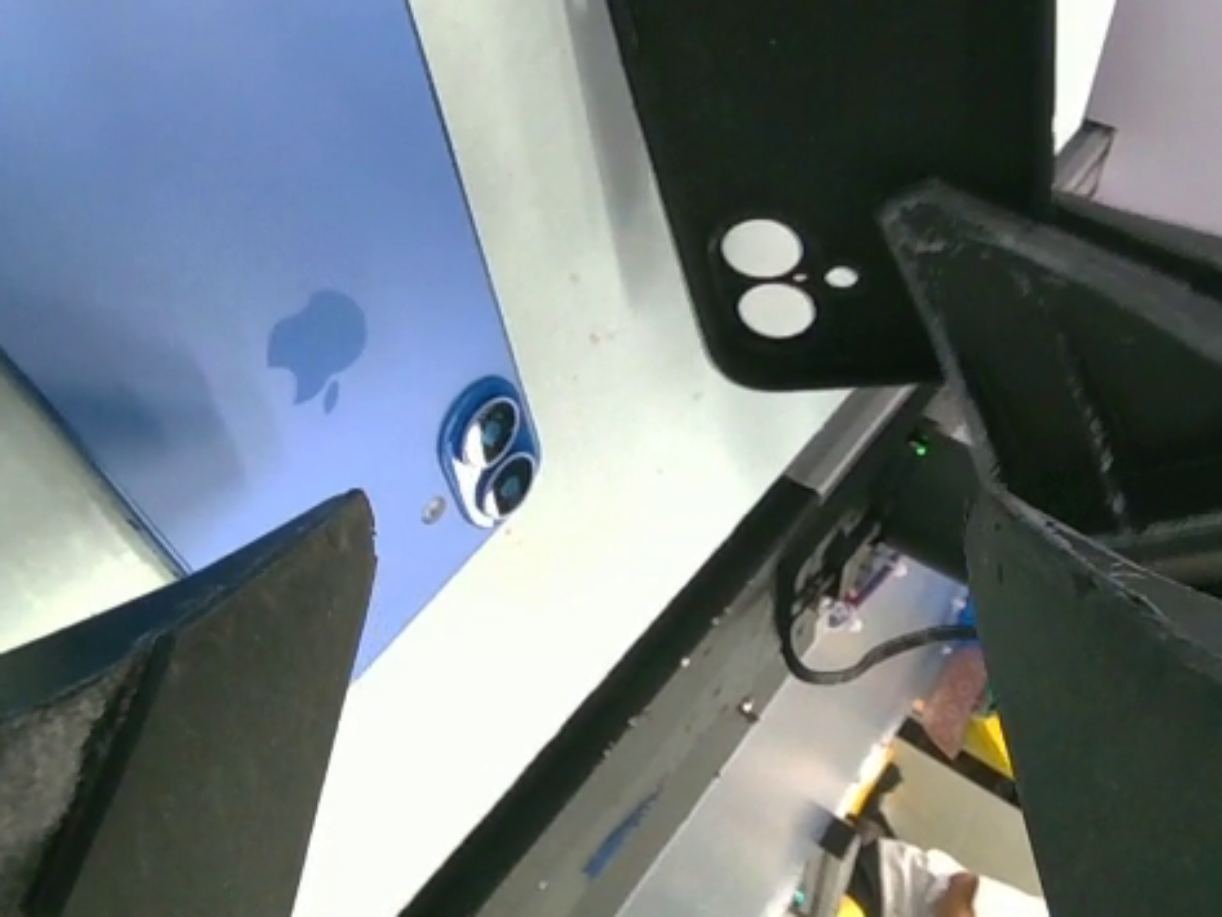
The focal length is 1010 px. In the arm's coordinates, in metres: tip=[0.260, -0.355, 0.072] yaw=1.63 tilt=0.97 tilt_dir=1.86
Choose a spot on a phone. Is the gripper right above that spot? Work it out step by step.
Phone: at (143, 120)
Spot straight below the gripper: (395, 379)
Error right in the image: about -0.027 m
Error up in the image: about 0.059 m
Image right, in the arm's axes = (cos(yaw), sin(yaw)) = (cos(1.63), sin(1.63)) = (-0.059, 0.998)
Image up, in the arm's axes = (-sin(yaw), cos(yaw)) = (-0.998, -0.059)
Move = error right * image right + error up * image up = -0.027 * (-0.059, 0.998) + 0.059 * (-0.998, -0.059) = (-0.057, -0.030) m
Target = tip + move = (0.260, -0.355) + (-0.057, -0.030) = (0.203, -0.385) m
Length of the move = sqrt((-0.057)^2 + (-0.030)^2) = 0.064 m
Lined up (within 0.02 m)? 0.064 >= 0.02, so no
